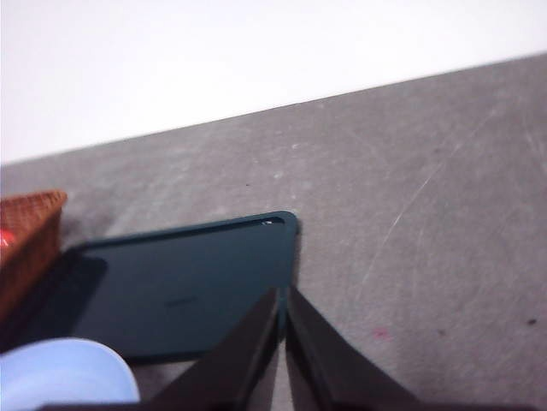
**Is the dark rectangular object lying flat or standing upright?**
It is lying flat on the grey surface.

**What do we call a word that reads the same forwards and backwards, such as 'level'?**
A word like that is called a palindrome.

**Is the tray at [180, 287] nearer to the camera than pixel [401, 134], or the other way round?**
tray at [180, 287]

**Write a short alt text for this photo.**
A robot gripper reaches over a grey surface with a dark flat tray-like object, a pale rounded item and a brown container on the left.

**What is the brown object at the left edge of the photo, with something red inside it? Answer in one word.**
Basket

